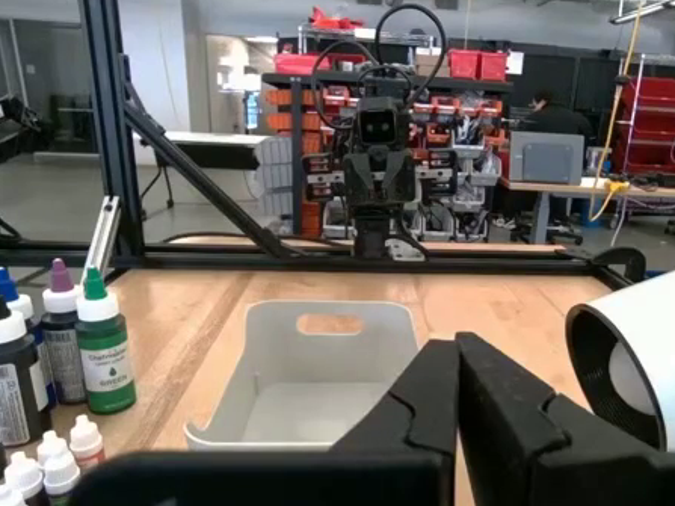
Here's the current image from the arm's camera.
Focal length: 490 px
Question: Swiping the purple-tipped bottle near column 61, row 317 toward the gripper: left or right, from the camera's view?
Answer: right

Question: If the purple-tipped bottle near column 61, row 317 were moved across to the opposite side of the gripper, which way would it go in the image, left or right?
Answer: right

